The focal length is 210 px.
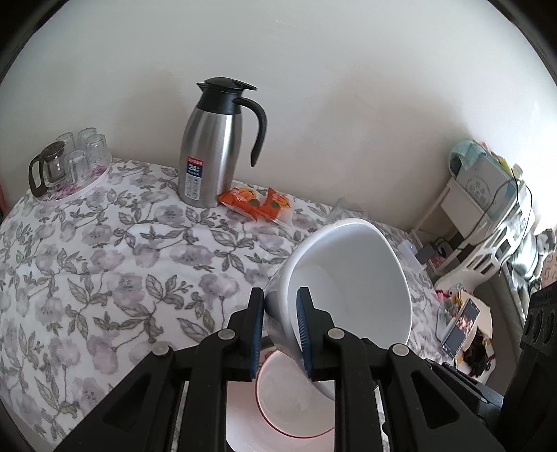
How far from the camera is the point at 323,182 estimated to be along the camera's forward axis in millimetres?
609

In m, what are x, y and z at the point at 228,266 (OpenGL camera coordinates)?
(-0.087, -0.049, -0.375)

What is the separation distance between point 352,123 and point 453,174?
42.5 cm

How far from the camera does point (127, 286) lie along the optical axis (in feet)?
0.909

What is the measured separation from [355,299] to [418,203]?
704 millimetres

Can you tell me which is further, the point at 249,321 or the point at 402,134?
the point at 402,134

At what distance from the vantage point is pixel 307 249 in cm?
10.8

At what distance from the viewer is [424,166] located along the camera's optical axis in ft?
1.865

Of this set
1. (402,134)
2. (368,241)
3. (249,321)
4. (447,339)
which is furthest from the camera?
(402,134)

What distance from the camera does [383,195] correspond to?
645 mm

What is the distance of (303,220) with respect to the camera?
21.09 inches

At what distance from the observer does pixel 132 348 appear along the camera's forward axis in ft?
0.721

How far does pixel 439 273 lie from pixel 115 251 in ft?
2.974

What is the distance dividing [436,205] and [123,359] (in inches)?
37.52

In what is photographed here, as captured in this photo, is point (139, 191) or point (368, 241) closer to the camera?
point (368, 241)

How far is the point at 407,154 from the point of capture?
543 millimetres

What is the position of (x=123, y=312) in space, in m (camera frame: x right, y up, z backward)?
(-0.233, -0.111, -0.248)

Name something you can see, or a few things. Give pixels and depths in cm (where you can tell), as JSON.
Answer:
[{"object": "steel thermos jug", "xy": [212, 146], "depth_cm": 36.6}, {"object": "large white squarish bowl", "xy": [352, 275], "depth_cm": 17.0}, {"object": "floral tablecloth", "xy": [104, 264], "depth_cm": 27.8}, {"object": "small pot", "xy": [55, 164]}]
